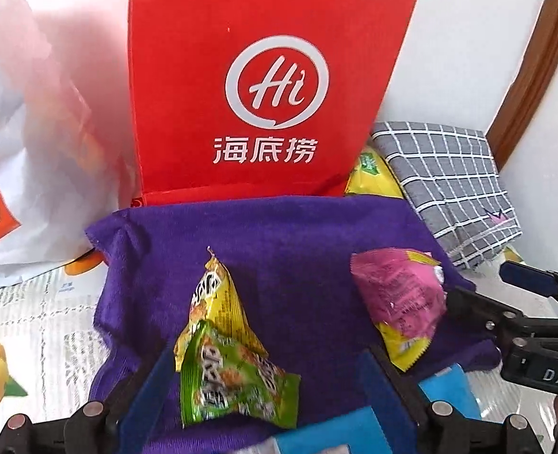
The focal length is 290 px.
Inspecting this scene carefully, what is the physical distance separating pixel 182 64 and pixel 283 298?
0.676ft

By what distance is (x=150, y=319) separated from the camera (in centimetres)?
20.2

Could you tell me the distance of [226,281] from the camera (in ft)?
0.610

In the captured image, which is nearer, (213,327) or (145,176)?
(213,327)

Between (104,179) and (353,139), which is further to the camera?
(353,139)

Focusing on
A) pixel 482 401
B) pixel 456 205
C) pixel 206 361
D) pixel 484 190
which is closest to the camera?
pixel 206 361

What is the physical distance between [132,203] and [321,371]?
0.244 m

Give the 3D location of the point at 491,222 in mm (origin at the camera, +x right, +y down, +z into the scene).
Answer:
(355, -23, 398)

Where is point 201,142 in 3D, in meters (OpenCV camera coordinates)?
(-0.063, -0.072, 0.232)

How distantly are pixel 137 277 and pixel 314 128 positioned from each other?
0.199 meters

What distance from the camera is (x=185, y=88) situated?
0.628 feet

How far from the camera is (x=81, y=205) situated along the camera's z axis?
0.671 feet

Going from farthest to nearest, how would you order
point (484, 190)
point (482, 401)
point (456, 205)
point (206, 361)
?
point (484, 190) → point (456, 205) → point (482, 401) → point (206, 361)

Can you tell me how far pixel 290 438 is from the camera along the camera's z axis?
125 mm

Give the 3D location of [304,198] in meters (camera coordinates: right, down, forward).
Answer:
(0.027, -0.030, 0.306)

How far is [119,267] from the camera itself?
0.670 feet

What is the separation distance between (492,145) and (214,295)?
67.5cm

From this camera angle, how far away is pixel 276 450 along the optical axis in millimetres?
120

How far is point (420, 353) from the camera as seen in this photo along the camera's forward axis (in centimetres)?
21.6

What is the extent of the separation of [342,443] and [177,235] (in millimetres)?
219

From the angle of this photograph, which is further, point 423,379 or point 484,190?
point 484,190

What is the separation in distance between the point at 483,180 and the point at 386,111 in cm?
24.2

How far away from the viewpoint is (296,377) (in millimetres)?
194
